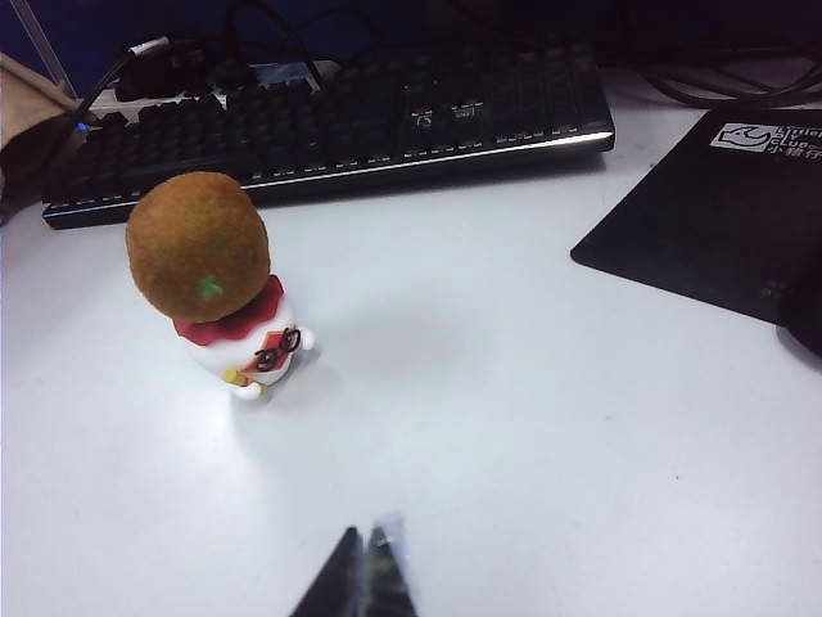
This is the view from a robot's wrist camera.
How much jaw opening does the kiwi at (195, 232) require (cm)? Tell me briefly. Edge to edge, the kiwi at (195, 232) spans 5.5cm.
